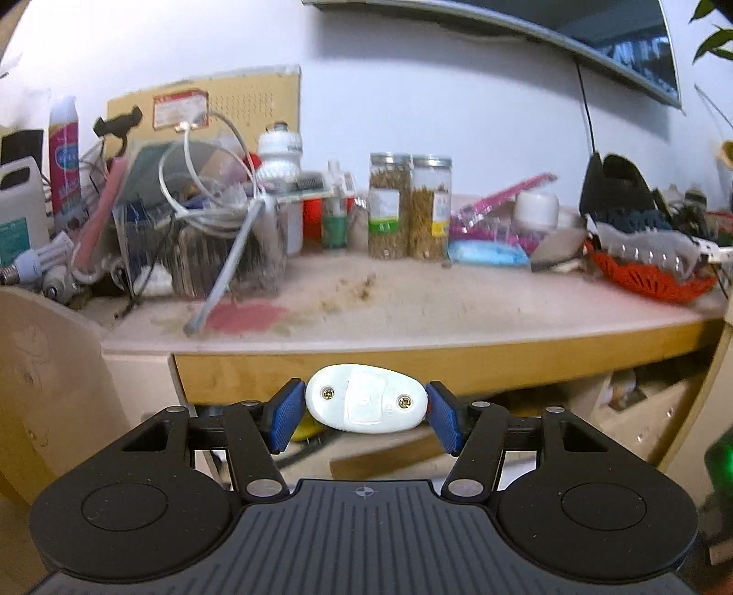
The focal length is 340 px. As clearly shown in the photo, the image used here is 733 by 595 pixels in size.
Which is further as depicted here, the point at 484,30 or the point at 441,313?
the point at 484,30

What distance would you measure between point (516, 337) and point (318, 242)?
33.6cm

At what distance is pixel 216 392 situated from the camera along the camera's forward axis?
246mm

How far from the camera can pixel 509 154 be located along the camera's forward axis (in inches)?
22.57

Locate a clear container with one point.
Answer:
(202, 238)

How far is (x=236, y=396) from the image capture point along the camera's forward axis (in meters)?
0.25

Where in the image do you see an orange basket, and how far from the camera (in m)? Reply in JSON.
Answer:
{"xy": [651, 277], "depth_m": 0.309}

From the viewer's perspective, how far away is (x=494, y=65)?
0.50 m

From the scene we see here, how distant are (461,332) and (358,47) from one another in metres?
0.53

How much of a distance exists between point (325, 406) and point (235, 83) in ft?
1.88

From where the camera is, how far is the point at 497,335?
0.835ft

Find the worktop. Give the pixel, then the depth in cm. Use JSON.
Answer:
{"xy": [412, 316], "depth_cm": 28.7}

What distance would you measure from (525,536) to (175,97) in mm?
657

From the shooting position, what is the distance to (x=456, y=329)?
0.862ft

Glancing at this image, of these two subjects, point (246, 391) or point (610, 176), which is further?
point (610, 176)

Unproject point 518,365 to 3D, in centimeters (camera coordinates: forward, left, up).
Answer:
(26.5, -13.1, -4.8)

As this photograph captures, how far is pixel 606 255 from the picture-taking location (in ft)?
1.19

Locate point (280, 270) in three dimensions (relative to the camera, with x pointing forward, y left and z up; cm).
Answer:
(35.3, 8.7, 4.1)

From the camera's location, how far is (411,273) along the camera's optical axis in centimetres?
39.8
